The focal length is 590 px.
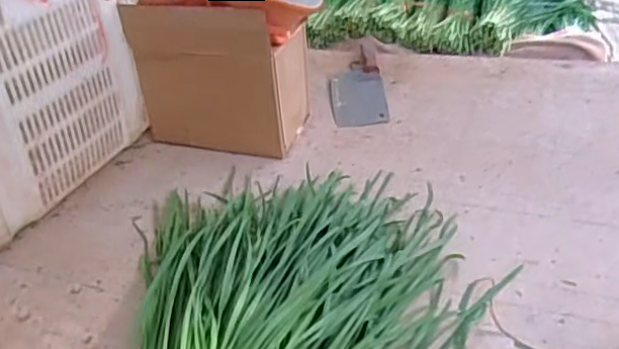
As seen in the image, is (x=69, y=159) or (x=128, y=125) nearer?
(x=69, y=159)

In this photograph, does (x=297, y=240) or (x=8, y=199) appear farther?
(x=8, y=199)

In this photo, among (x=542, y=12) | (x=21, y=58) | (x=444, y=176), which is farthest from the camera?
(x=542, y=12)

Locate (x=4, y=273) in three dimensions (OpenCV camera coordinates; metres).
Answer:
(-0.364, 0.118, 0.700)

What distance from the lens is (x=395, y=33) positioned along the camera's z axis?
154.1cm

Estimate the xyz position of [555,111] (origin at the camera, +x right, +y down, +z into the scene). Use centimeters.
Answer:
(36.4, -9.3, 88.7)

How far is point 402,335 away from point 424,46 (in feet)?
3.580

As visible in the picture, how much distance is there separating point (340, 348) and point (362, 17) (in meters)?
1.195

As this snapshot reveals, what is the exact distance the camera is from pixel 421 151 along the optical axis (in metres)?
0.837

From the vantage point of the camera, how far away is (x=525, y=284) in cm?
61.4

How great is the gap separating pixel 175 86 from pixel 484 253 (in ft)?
1.583

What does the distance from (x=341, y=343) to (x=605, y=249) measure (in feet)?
1.060

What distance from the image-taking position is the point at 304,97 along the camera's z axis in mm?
914

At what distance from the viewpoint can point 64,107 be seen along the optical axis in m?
0.758

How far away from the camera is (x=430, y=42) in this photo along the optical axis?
1515 millimetres

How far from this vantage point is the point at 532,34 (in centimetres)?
152.2

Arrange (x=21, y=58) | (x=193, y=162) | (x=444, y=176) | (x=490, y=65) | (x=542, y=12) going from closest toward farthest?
(x=21, y=58), (x=444, y=176), (x=193, y=162), (x=490, y=65), (x=542, y=12)

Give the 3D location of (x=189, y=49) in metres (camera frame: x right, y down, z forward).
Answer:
(-0.164, -0.172, 0.809)

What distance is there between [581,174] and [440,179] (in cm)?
17.1

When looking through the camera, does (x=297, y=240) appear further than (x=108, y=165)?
No

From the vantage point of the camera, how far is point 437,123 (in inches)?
35.39

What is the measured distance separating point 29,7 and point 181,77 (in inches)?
8.81

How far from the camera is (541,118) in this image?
875 mm
